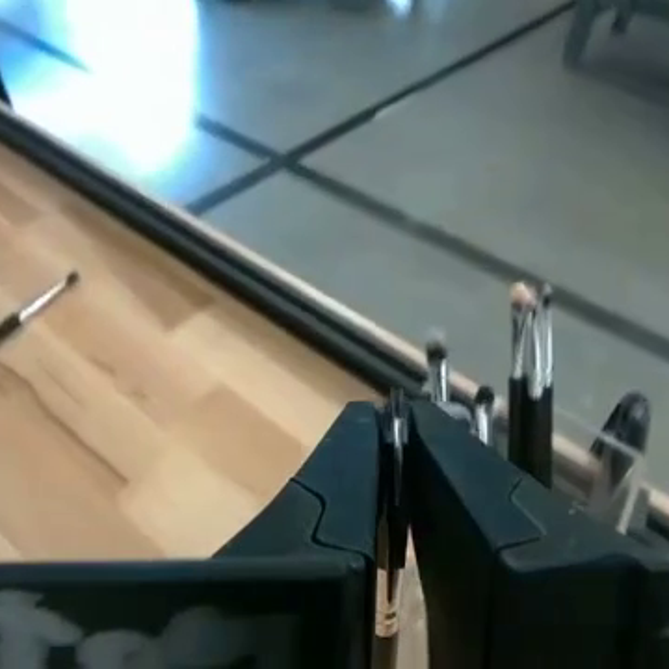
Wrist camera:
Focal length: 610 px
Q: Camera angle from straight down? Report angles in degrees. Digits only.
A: 43
